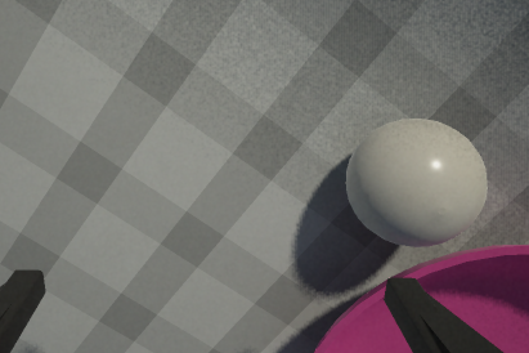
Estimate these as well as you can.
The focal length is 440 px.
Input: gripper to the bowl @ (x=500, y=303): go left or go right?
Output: right
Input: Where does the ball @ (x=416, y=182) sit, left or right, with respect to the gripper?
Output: right
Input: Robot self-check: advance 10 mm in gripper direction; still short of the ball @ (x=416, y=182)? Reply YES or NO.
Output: YES.
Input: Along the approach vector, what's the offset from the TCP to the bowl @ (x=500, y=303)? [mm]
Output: 57
